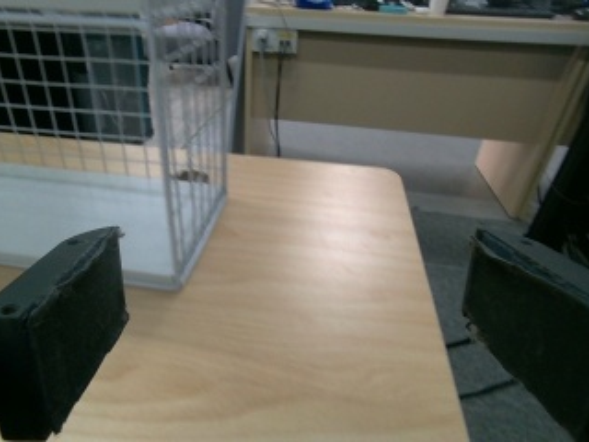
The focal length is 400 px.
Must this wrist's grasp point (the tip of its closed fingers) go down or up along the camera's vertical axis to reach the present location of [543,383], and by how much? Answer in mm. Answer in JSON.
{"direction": "down", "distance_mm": 24}

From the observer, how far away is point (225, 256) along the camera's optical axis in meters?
0.351

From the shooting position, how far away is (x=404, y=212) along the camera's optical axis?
433 millimetres

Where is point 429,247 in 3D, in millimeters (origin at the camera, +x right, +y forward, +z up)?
(471, 1447, -93)

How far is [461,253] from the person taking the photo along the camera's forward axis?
1430mm

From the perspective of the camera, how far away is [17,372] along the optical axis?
2.36 inches

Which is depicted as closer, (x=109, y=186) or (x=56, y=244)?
(x=56, y=244)

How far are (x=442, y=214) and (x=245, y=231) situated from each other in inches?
55.58

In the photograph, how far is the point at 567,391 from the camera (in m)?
0.072

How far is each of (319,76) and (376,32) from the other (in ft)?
0.785

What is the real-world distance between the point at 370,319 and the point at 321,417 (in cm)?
8.9

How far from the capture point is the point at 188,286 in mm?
316

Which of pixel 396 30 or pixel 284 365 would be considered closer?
pixel 284 365

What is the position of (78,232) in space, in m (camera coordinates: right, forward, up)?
(-0.195, 0.346, -0.011)

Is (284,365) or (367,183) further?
(367,183)

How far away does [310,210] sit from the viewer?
1.386 ft

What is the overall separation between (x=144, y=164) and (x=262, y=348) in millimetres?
288

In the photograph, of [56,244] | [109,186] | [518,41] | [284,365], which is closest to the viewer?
[284,365]

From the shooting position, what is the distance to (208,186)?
1.312ft

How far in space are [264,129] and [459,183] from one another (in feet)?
3.036

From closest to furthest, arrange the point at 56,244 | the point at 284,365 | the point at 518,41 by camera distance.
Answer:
the point at 284,365 → the point at 56,244 → the point at 518,41

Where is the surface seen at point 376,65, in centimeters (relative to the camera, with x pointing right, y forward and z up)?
(28.5, 143.1, 54.7)

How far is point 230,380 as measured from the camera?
0.248 m

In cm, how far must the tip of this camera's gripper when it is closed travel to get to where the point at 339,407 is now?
16.6

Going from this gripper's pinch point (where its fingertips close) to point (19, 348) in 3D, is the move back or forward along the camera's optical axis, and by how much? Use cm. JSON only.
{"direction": "back", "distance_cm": 5.4}

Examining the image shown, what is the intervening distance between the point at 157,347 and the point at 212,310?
0.048 m

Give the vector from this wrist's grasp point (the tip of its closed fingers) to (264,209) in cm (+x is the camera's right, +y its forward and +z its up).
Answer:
(-3.2, 30.8, 1.9)
